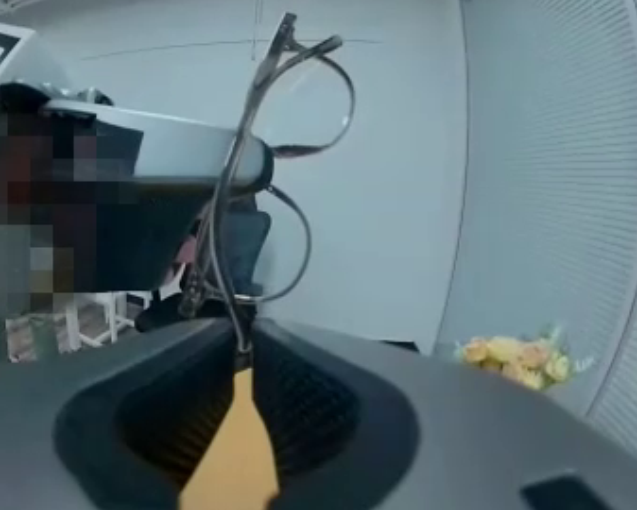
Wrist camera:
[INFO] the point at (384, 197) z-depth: 177.4 centimetres.
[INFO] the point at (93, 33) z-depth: 142.3 centimetres.
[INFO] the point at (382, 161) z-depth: 171.7 centimetres.
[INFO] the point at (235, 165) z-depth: 10.7 centimetres.
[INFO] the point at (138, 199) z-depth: 10.2 centimetres.
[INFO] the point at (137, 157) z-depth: 9.1 centimetres.
